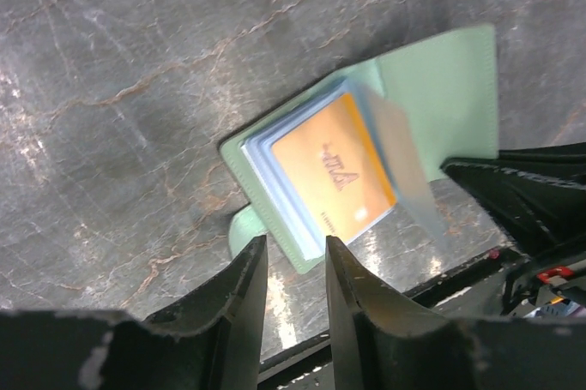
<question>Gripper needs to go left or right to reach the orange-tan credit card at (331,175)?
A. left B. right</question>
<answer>B</answer>
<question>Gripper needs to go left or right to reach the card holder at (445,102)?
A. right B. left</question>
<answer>A</answer>
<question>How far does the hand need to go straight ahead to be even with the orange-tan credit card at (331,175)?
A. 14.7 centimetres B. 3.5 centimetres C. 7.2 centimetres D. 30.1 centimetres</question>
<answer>C</answer>
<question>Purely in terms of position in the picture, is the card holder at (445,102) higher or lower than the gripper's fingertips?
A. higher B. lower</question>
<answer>A</answer>
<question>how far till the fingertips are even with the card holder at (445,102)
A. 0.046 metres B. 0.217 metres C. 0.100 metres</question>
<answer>C</answer>
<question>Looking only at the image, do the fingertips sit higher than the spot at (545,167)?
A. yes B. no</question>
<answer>B</answer>
